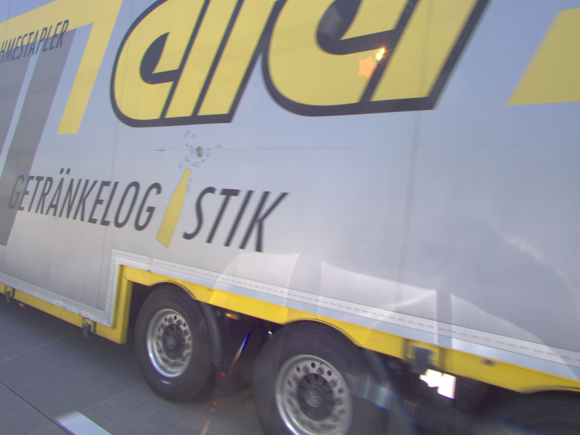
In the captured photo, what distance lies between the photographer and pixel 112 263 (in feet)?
10.4

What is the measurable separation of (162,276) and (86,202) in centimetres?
127

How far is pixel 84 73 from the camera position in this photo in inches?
142

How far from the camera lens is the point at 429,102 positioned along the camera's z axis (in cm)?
191

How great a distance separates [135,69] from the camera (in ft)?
10.5

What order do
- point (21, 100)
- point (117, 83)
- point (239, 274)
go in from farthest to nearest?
point (21, 100)
point (117, 83)
point (239, 274)

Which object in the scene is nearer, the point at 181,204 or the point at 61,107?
the point at 181,204

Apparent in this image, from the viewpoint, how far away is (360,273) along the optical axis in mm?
1997

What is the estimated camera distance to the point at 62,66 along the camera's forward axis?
384 centimetres

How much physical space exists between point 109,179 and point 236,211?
152 centimetres

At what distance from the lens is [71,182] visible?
140 inches

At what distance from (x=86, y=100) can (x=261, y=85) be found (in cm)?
211

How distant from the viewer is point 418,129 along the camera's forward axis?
1897 mm

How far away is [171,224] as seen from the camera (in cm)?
280

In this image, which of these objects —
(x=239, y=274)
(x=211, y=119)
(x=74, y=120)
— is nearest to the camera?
(x=239, y=274)

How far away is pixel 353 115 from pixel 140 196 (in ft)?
6.24

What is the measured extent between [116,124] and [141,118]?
1.03ft

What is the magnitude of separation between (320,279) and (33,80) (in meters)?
4.19

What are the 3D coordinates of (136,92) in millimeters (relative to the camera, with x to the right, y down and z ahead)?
(-1340, -1046, 3163)

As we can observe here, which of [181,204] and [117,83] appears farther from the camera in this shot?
[117,83]

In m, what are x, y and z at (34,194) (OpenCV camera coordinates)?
(-2.81, -0.24, 3.94)

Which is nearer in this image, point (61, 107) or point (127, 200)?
point (127, 200)

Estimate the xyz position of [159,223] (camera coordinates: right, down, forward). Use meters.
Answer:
(-1.06, 0.05, 2.91)
